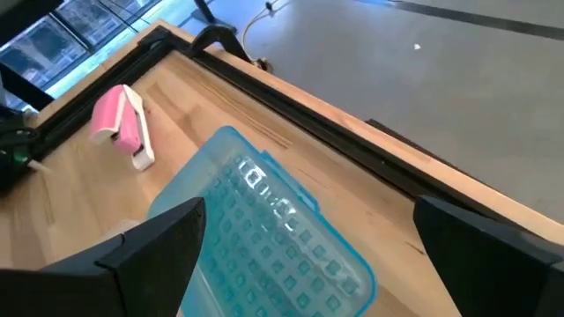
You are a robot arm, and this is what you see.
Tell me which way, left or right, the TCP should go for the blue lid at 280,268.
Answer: Left for the blue lid at 280,268.
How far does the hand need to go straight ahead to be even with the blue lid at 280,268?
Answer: Estimated 10.3 centimetres.
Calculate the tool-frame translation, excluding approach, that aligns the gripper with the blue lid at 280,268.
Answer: Shift 1.6 centimetres left and 11.8 centimetres down.
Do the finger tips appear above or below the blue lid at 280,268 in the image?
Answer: In the image, the finger tips are above the blue lid at 280,268.
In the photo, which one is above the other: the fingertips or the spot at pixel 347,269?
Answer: In the photo, the fingertips are above the spot at pixel 347,269.
